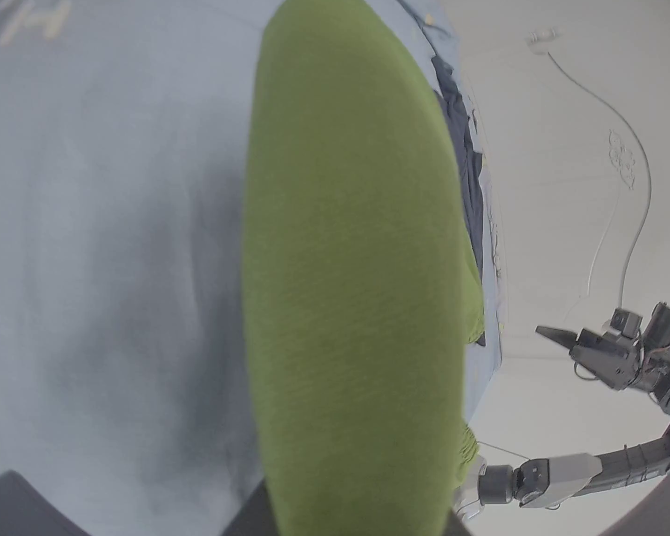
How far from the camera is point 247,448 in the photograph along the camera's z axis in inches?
3.46

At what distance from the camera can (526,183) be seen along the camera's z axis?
715 mm

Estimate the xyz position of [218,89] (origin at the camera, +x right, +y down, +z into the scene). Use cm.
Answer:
(-5.5, -8.5, 9.4)

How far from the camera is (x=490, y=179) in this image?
812mm

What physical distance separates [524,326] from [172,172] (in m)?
0.981

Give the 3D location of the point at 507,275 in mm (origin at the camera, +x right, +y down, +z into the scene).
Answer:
(622, 18, 749)

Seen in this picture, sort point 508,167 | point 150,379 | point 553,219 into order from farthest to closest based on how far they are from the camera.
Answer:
point 508,167
point 553,219
point 150,379

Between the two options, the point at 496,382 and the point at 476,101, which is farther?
the point at 476,101

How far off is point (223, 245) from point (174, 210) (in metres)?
0.024

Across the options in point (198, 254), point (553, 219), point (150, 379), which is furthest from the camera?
point (553, 219)

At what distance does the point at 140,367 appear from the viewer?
6.5 cm

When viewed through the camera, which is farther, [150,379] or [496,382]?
[496,382]

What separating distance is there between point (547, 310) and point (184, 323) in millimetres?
969

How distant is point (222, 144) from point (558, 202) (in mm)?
1000

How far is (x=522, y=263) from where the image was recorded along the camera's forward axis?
0.715m

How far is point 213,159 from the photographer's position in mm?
92

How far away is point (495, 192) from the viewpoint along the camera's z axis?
0.797 meters

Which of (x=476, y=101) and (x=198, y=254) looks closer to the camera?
(x=198, y=254)

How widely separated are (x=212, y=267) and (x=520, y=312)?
94.6 centimetres

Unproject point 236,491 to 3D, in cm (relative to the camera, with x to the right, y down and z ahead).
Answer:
(-4.6, 10.1, 7.8)

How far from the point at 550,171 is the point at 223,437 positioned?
108.6 centimetres

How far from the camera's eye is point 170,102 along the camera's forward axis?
77 millimetres

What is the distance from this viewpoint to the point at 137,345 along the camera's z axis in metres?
0.066
